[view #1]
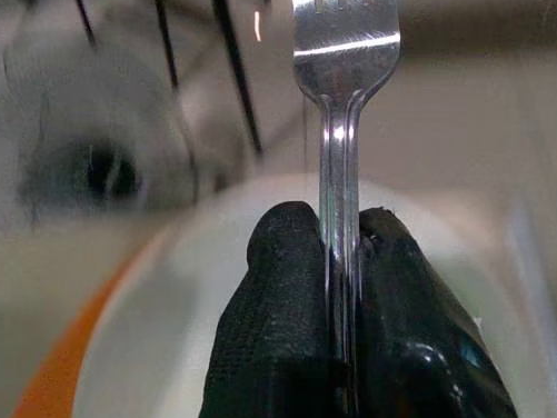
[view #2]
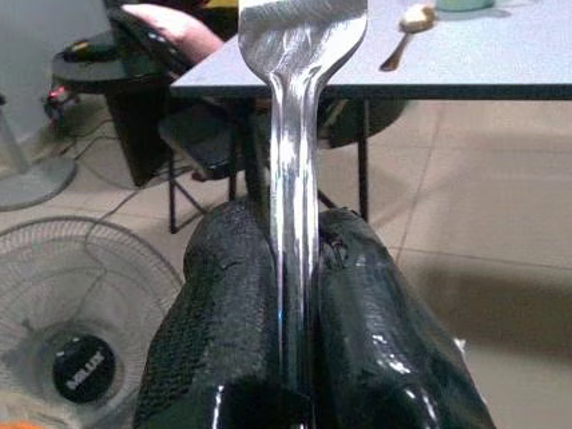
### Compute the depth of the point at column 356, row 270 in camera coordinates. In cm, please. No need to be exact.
7 centimetres.

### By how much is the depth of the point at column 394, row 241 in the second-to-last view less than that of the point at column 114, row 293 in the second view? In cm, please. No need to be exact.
74 centimetres.

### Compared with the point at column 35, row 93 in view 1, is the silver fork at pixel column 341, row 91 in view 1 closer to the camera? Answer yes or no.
Yes.

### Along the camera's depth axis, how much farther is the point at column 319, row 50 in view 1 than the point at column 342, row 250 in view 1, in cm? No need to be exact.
3 centimetres.

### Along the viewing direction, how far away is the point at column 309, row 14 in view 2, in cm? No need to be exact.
12 centimetres.

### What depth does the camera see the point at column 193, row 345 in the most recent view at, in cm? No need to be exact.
6 centimetres.

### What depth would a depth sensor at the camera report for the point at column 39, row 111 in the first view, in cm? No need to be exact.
68 centimetres.

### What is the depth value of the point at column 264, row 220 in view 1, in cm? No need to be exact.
9 centimetres.

